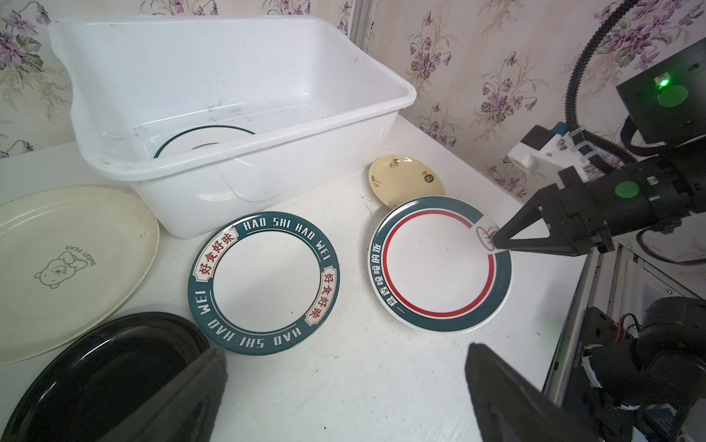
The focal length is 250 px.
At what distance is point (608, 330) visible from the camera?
0.373m

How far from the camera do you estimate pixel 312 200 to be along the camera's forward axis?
419mm

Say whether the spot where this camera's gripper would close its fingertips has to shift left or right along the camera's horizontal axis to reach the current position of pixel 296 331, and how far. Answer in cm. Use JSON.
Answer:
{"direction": "left", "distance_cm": 5.9}

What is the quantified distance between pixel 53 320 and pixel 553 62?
2.693 feet

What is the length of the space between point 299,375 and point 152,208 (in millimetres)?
236

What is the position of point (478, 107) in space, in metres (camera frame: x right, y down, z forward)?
(0.313, -0.248, 0.594)

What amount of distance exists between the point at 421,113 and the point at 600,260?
0.502 m

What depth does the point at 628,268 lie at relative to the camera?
47.5 cm

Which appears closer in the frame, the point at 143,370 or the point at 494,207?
the point at 143,370

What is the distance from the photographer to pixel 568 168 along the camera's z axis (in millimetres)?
245

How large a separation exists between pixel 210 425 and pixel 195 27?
525 millimetres

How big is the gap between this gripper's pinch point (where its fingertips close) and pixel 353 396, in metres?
0.220

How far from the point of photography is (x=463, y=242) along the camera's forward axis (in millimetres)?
342

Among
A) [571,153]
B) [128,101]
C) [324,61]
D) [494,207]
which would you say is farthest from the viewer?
[324,61]

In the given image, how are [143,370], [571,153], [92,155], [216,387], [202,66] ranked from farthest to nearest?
[202,66], [571,153], [143,370], [92,155], [216,387]

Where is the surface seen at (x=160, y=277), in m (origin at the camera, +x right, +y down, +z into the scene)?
(-0.228, 0.068, 0.302)

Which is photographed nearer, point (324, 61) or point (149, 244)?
point (149, 244)

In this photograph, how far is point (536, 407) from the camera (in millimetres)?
63

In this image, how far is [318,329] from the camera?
30.3 centimetres

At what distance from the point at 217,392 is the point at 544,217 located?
32.5 cm

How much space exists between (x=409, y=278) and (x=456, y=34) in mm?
540

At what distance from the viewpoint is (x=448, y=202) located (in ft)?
1.187

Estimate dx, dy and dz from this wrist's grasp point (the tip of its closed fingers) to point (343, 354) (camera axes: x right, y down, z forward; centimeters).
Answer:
(-0.4, 10.0, 19.9)

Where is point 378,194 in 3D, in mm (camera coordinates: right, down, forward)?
(56, -40, 446)

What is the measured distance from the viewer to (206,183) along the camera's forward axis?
271 millimetres

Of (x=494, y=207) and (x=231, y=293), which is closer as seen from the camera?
(x=231, y=293)

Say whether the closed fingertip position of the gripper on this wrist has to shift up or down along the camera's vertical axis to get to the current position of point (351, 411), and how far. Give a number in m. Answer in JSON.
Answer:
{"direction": "down", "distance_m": 0.141}
